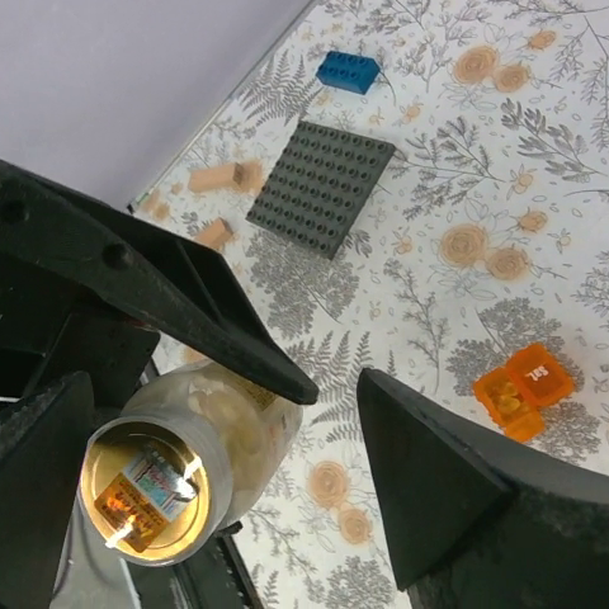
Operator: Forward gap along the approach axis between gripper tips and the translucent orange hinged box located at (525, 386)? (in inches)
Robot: 5.0 inches
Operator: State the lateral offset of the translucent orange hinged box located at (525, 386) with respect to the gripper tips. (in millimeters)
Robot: Right by 213 millimeters
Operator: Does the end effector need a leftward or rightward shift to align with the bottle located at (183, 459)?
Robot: Left
